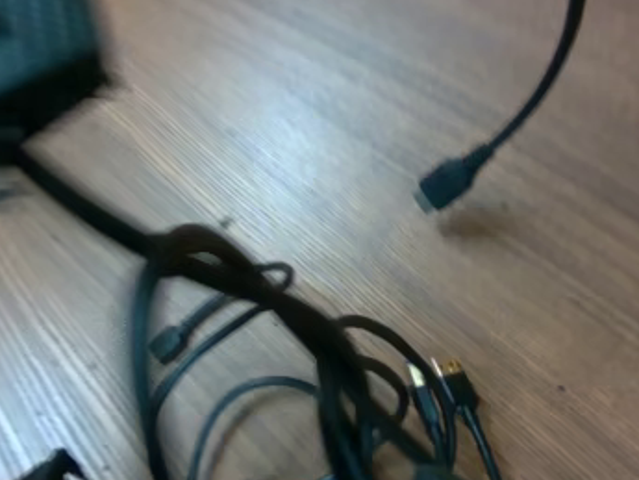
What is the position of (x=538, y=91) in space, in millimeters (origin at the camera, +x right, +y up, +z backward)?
(121, 83, -359)

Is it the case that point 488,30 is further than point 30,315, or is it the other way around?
point 30,315

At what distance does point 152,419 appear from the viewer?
37.5cm

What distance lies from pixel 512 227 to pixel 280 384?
160 millimetres

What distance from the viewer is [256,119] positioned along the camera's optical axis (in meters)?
0.414

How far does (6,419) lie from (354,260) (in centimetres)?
27.6

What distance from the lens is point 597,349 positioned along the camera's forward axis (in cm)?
32.1

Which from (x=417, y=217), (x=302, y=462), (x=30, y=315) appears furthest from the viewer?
(x=30, y=315)

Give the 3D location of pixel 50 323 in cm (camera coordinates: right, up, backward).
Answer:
(-19.6, -6.1, -41.6)

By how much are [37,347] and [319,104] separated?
26.4 centimetres

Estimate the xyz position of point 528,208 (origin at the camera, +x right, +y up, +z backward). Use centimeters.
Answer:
(11.4, 1.7, -35.0)

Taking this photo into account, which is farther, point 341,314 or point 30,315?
point 30,315

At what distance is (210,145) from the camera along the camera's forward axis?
1.376ft

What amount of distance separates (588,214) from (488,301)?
0.228ft

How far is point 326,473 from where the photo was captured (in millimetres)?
338

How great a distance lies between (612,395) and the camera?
0.313 m

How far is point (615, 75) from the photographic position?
35.8 centimetres

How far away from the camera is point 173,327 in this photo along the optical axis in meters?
0.388

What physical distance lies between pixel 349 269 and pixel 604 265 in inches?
5.33

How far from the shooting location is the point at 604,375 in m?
0.317

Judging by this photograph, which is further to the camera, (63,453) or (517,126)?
(63,453)

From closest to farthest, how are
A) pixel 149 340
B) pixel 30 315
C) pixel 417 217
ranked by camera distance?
pixel 417 217, pixel 149 340, pixel 30 315

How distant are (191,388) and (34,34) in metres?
0.313
